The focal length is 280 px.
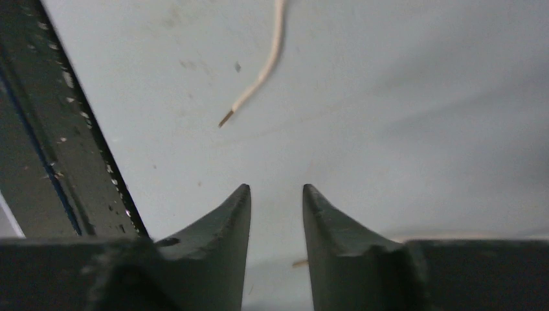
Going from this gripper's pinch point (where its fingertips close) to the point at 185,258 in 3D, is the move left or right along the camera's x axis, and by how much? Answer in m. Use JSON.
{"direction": "left", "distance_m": 0.020}

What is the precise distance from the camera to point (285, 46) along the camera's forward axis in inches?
8.96

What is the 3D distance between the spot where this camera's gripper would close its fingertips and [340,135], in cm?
11.0

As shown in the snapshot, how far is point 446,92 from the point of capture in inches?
8.78

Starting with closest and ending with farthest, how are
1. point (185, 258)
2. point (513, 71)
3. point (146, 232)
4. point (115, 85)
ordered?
1. point (185, 258)
2. point (513, 71)
3. point (115, 85)
4. point (146, 232)

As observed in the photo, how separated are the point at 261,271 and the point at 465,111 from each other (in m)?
0.231

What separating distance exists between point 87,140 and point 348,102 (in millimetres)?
242

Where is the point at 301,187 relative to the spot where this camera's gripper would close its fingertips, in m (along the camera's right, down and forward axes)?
(0.023, 0.011, 0.102)

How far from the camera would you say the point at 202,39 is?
232 millimetres

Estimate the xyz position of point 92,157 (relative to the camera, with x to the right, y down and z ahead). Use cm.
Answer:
(-17.5, 0.1, 26.2)

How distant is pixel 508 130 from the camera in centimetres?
22.5

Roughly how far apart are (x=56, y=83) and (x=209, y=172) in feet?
0.525

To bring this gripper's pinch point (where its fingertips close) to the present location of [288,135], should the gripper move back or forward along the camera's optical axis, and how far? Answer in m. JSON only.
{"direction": "forward", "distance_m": 0.093}

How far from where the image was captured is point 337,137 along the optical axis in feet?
0.784

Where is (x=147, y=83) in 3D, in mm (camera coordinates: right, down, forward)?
(-114, -64, 244)

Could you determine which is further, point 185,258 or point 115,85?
point 115,85

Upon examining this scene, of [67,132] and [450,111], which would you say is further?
[67,132]

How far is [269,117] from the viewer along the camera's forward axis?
0.241 metres

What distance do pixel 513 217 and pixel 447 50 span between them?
15.5 cm

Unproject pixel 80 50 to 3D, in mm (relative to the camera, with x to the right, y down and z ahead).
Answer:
(-174, -93, 244)

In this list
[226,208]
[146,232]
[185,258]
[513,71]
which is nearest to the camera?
[185,258]

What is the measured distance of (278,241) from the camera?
0.868 feet

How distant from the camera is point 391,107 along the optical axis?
0.754 ft

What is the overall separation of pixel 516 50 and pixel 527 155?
0.281 feet

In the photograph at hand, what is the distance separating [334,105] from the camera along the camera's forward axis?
0.767 ft

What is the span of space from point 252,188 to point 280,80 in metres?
0.099
